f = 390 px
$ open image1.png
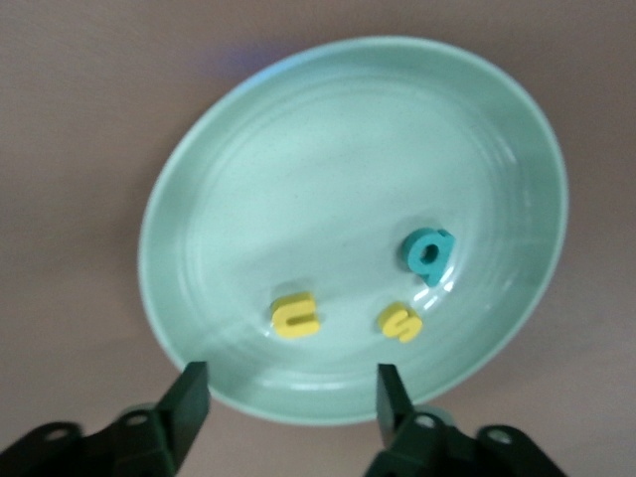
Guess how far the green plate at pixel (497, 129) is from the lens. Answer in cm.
17.0
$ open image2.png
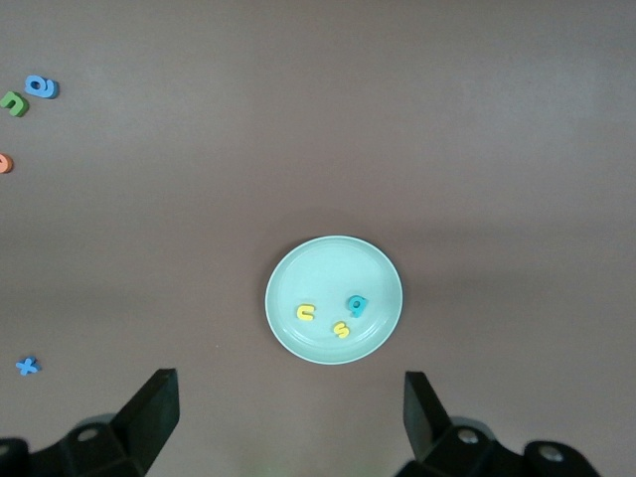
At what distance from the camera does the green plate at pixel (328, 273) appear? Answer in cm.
56.4
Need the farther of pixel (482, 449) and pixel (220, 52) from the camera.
pixel (220, 52)
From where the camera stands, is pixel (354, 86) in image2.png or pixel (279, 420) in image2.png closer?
pixel (354, 86) in image2.png
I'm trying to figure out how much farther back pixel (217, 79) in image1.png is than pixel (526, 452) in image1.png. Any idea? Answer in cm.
5.7
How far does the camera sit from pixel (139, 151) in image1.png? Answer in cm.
16.0
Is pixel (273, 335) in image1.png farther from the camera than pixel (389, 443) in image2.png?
No
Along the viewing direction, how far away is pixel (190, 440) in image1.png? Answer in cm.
13.4
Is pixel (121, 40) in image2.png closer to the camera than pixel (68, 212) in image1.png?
No
